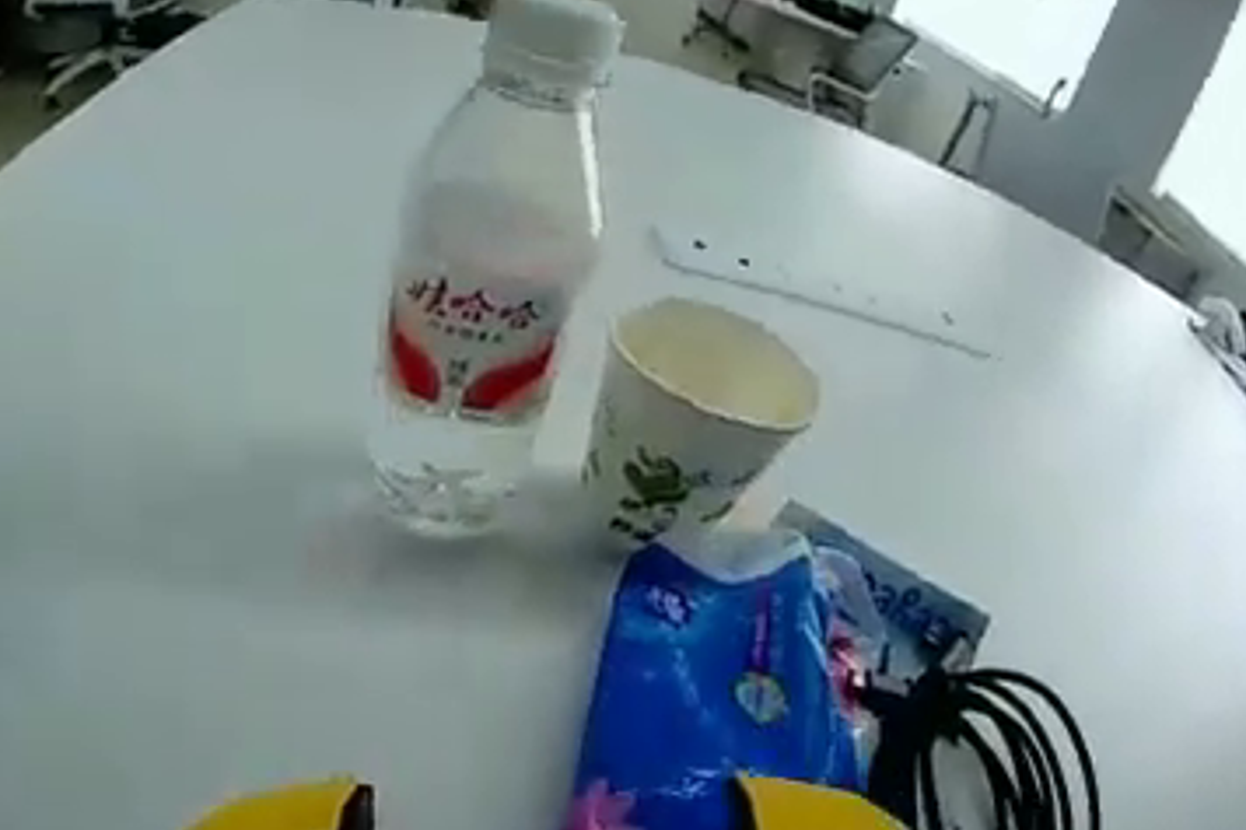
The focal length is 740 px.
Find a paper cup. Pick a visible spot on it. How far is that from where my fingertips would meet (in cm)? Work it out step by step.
Where the fingertips would meet: at (533, 747), depth ≈ 12.4 cm
Paper cup: at (754, 397), depth ≈ 24.8 cm
Ahead = object depth - fingertip depth = 24.8 - 12.4 = 12.4 cm
Right of the fingertips ≈ 7.4 cm
Down from the fingertips ≈ -7.3 cm
Straight-line distance = √(ahead² + right² + down²) = √(12.4² + 7.4² + (-7.3)²) = 16.2 cm
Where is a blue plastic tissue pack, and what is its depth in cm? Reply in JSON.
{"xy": [747, 635], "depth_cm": 21.7}
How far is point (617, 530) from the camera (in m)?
0.260
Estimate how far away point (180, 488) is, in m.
0.241
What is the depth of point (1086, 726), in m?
0.264
